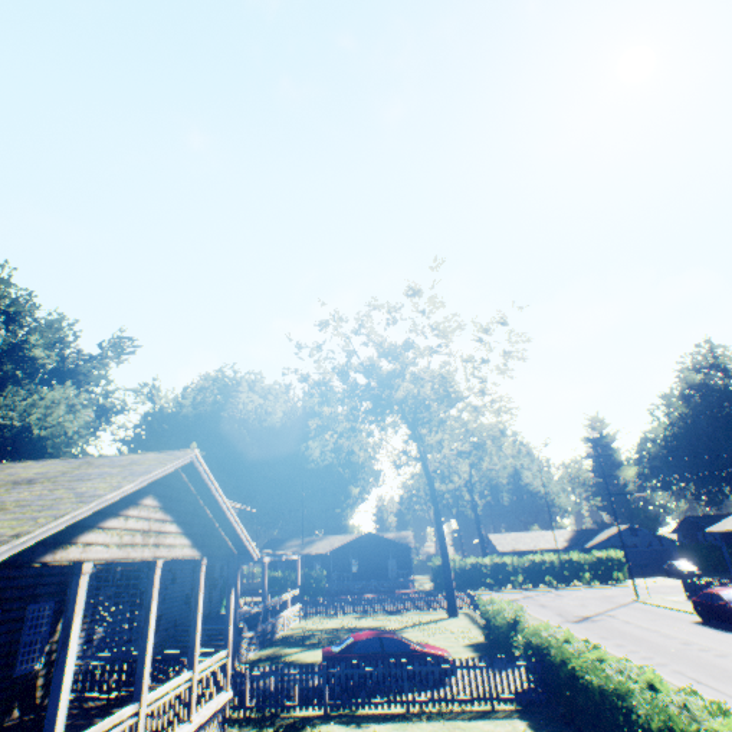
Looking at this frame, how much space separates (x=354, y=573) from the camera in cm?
6293

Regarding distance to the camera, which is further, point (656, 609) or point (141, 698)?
point (656, 609)

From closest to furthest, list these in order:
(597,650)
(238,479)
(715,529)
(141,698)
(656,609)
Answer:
1. (141,698)
2. (597,650)
3. (656,609)
4. (715,529)
5. (238,479)

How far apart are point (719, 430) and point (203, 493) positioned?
8459 centimetres

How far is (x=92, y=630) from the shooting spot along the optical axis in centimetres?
1874

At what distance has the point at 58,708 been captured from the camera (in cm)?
666

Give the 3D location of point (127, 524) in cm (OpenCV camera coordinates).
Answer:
(-451, 296, 861)

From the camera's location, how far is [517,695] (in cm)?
1453

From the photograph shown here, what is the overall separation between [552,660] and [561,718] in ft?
4.37

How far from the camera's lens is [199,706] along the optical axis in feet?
37.4

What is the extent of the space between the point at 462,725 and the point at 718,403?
80.3m

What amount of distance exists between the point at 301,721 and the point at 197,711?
4.01m

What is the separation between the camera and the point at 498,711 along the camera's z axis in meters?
14.2

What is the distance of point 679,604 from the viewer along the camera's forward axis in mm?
32578

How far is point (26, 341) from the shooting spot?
38830 mm

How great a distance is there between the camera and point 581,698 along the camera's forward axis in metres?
11.7

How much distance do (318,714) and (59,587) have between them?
8.65 metres

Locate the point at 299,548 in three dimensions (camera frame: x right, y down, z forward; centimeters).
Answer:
(-942, 2514, 6476)

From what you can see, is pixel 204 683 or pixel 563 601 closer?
pixel 204 683

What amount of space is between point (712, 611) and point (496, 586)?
1135 inches

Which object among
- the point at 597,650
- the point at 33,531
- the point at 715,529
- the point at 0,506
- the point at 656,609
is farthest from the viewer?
the point at 715,529

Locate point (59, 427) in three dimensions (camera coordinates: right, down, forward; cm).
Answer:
(-2450, 490, 3586)

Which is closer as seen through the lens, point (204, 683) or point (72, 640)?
point (72, 640)
